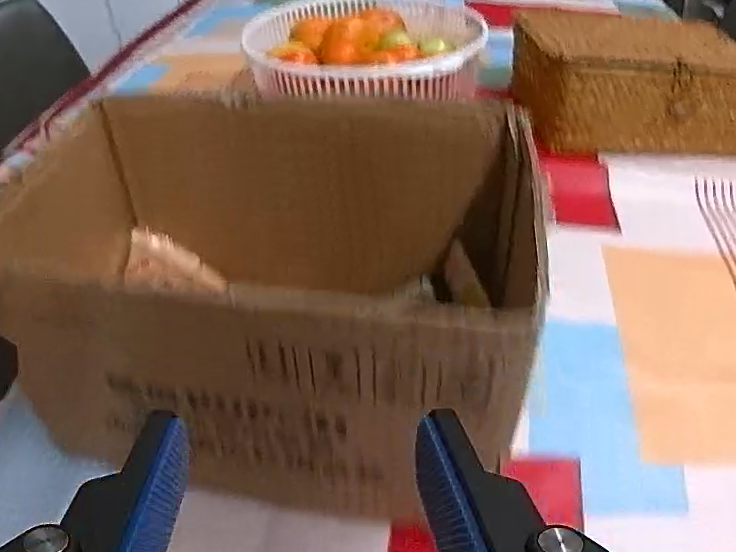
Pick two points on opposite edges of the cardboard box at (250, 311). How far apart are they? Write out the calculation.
True size ≈ 19.6 cm
Endpoints: (246, 494), (255, 102)
Apparent size = √((255 - 246)² + (494 - 102)²) = 392 px
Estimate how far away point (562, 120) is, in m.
0.499
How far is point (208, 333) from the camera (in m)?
0.206
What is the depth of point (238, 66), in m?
0.752
